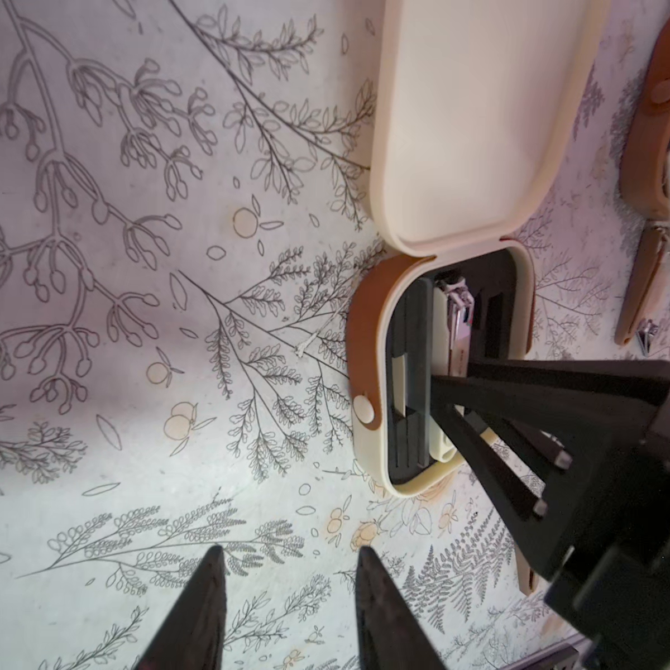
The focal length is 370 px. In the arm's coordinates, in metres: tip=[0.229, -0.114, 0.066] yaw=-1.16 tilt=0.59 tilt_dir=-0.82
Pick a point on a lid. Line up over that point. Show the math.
Lid: pixel (484, 68)
Spot straight below the gripper: (218, 454)
Error right in the image ≈ 0.107 m
Error up in the image ≈ 0.130 m
Image right, in the arm's axes = (cos(yaw), sin(yaw)) = (cos(-1.16), sin(-1.16)) = (0.399, -0.917)
Image up, in the arm's axes = (-sin(yaw), cos(yaw)) = (0.917, 0.399)
Move = error right · image right + error up · image up = 0.107 · (0.399, -0.917) + 0.130 · (0.917, 0.399) = (0.162, -0.046) m
Goal = tip + move = (0.229, -0.114) + (0.162, -0.046) = (0.391, -0.160) m
Distance to move = √(0.162² + (-0.046)²) = 0.168 m
Already lined up (within 0.02 m)? 0.168 ≥ 0.02, so no
